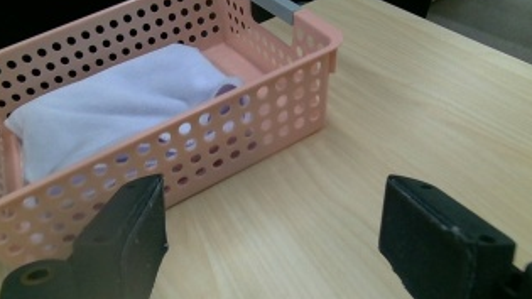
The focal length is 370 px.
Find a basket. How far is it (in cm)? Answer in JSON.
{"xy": [255, 119], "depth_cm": 27.3}
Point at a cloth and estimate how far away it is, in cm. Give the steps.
Pixel: (112, 102)
Opposite edges: (23, 146), (208, 59)
Size in the image = √((208 - 23)² + (146 - 59)²) = 204 px
Physical size ≈ 18.3 cm
Depth = focal length · physical size / size in the image = 370 · 18.3 / 204 = 33.2 cm
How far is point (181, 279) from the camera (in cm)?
25.3
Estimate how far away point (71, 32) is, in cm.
36.1
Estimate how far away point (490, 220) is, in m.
0.24
